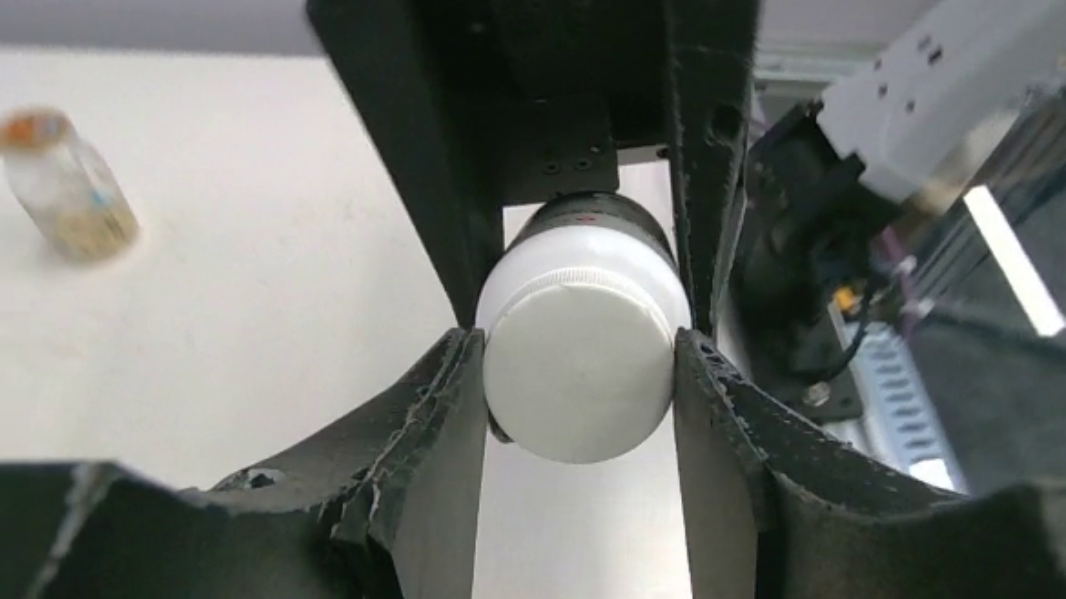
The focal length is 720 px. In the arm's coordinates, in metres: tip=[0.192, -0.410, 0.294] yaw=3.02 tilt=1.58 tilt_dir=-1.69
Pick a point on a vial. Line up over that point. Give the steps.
Vial: pixel (62, 182)
Spot straight below the gripper: (584, 348)
Gap right in the image ≈ -0.287 m
Gap up in the image ≈ 0.219 m
Image right, in the arm's axes = (cos(yaw), sin(yaw)) = (cos(3.02), sin(3.02)) = (-0.993, 0.121)
Image up, in the arm's axes = (-sin(yaw), cos(yaw)) = (-0.121, -0.993)
Move = gap right · image right + gap up · image up = -0.287 · (-0.993, 0.121) + 0.219 · (-0.121, -0.993) = (0.258, -0.252) m
New position = tip + move = (0.192, -0.410) + (0.258, -0.252) = (0.450, -0.662) m
Length of the move = √(0.258² + (-0.252)²) = 0.361 m
Lined up before the move (within 0.02 m)? 0.361 ≥ 0.02, so no
